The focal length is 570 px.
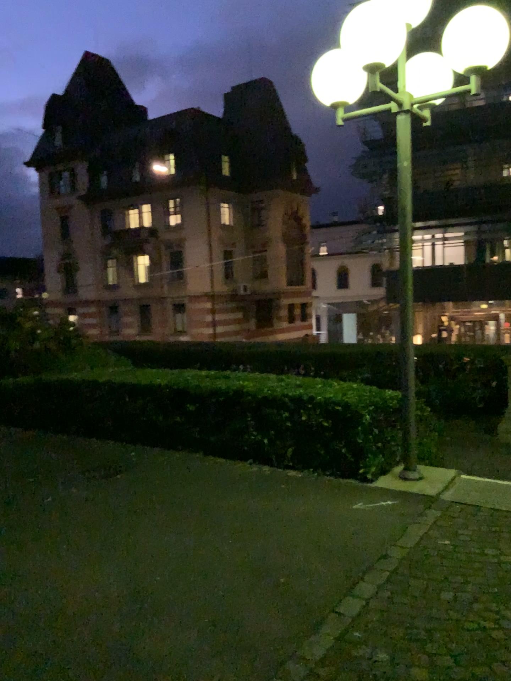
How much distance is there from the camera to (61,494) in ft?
16.1

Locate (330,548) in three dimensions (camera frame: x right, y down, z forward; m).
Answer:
(0.49, 1.39, 3.66)

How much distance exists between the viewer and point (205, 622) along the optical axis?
2852 millimetres

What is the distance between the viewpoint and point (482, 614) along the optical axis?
287 cm

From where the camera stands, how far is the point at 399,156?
16.1ft

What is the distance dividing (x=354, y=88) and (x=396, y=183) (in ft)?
2.96

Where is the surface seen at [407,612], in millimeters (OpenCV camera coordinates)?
(781, 1426, 2904)

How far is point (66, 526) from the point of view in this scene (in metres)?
4.20

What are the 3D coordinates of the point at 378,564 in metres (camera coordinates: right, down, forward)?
(0.74, 1.39, 3.42)

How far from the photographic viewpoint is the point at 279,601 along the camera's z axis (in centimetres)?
303

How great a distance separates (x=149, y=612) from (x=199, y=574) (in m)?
0.45

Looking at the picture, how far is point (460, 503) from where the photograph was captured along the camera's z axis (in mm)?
4387

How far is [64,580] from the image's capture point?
133 inches

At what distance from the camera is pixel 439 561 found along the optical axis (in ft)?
11.3
